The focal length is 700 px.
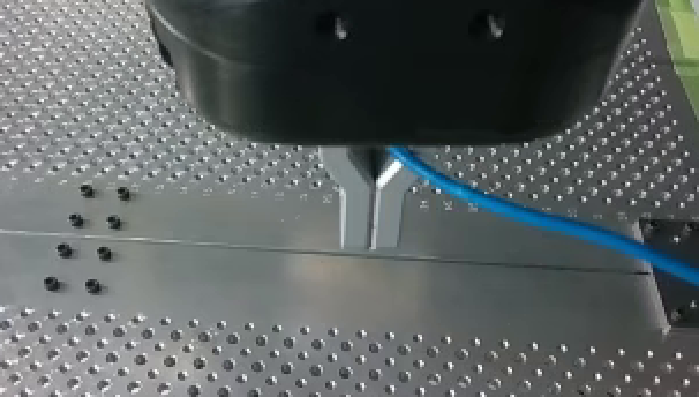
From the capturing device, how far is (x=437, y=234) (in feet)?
1.836

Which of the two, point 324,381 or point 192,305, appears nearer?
point 324,381

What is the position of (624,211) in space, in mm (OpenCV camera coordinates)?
(224, 10, 585)

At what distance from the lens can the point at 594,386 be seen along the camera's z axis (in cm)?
48.1

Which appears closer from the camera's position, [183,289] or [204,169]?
[183,289]

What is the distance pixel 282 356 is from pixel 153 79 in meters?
0.319

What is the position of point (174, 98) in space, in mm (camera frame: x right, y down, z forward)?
(-164, -94, 648)

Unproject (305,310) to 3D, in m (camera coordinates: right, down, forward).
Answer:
(-0.032, 0.081, 0.506)

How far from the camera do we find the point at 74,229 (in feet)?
1.778

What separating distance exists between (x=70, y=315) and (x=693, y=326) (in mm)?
444

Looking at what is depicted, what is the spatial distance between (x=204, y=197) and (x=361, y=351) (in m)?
0.186

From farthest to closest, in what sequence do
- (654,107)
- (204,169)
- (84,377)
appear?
1. (654,107)
2. (204,169)
3. (84,377)

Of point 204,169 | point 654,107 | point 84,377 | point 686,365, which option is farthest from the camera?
point 654,107

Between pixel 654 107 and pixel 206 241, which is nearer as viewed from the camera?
pixel 206 241

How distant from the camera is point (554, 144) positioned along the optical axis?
63.1 centimetres

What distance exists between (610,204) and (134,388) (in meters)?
0.399

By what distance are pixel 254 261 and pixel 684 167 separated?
1.241ft

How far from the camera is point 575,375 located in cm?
48.6

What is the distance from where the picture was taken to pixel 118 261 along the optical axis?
525 mm

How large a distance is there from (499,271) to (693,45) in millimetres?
373

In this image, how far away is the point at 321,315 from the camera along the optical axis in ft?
1.658

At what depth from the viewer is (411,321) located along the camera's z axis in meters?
0.506

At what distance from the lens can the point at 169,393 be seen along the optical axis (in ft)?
1.510
